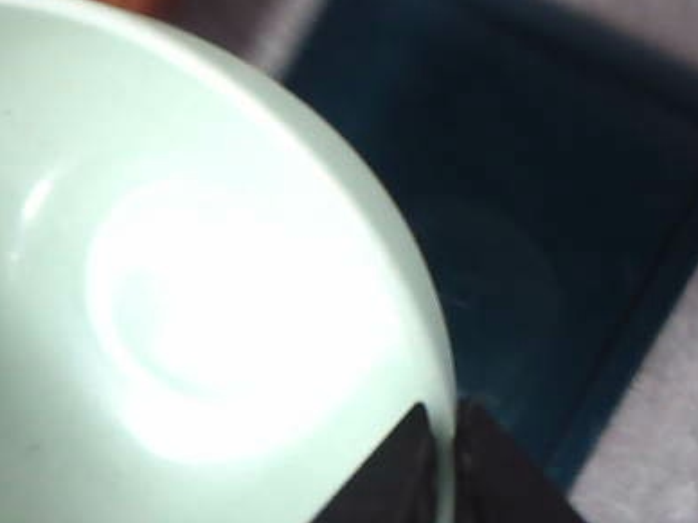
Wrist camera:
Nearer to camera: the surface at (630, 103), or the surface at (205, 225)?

The surface at (205, 225) is closer.

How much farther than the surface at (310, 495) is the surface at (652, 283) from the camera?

Looks like 7.9 centimeters.

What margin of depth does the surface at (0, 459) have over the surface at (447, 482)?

The gap is 6.2 centimeters.

